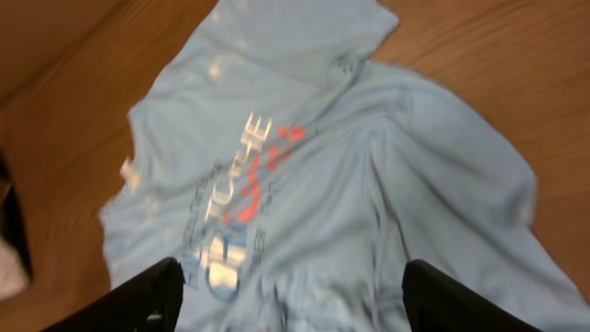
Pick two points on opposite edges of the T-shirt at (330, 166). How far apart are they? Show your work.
Real size ~ 51.2 cm
Endpoints: (128, 166), (527, 166)
Size in the image = 527 - 128 = 399 px
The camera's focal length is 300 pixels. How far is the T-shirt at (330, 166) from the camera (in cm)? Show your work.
Distance from the camera = focal length * real size / size in the image = 300 * 51.2 / 399 = 38.5 cm
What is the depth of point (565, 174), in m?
0.276
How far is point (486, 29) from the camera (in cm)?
28.8
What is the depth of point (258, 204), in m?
0.390
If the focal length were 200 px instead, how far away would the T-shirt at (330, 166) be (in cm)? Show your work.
Distance from the camera = focal length * real size / size in the image = 200 * 51.2 / 399 = 25.7 cm
